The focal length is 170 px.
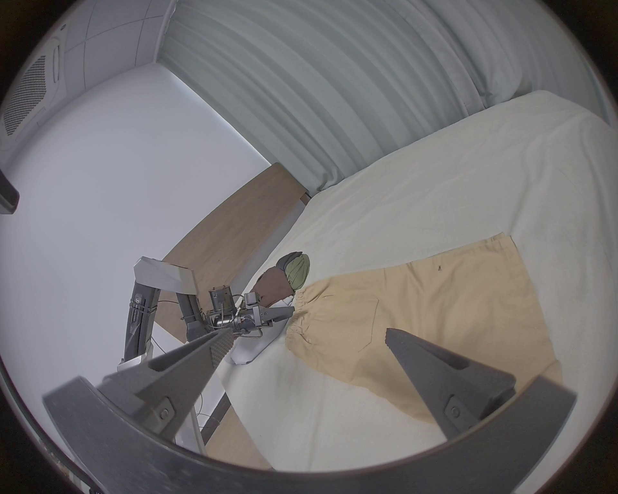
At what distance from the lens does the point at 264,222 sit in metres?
1.207

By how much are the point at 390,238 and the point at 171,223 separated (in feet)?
3.919

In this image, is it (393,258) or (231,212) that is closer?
(393,258)

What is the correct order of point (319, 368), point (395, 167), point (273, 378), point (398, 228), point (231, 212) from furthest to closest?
point (231, 212) → point (395, 167) → point (398, 228) → point (273, 378) → point (319, 368)

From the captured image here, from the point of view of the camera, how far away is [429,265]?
256 mm

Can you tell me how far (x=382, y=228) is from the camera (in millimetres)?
476

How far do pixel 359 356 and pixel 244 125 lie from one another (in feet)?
5.493

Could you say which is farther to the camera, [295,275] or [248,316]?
[295,275]

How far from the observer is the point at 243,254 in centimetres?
106.0

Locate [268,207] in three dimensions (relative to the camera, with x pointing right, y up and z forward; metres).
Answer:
(-0.304, 0.307, 1.260)

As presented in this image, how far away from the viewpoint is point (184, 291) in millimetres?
334

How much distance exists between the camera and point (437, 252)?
0.929ft

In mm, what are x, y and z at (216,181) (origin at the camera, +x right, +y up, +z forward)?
(-692, 496, 1112)

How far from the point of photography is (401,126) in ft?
2.669

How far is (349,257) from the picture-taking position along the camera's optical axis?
499mm

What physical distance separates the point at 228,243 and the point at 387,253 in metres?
0.945

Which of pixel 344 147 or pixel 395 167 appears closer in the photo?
pixel 395 167

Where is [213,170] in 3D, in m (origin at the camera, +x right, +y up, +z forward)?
(-0.729, 0.595, 1.114)

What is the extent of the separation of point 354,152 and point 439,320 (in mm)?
1212

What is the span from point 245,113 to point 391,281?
1.589 meters

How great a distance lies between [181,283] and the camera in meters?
0.332

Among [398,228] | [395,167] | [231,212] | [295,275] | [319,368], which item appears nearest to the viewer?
[319,368]

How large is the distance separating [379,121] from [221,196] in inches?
46.99
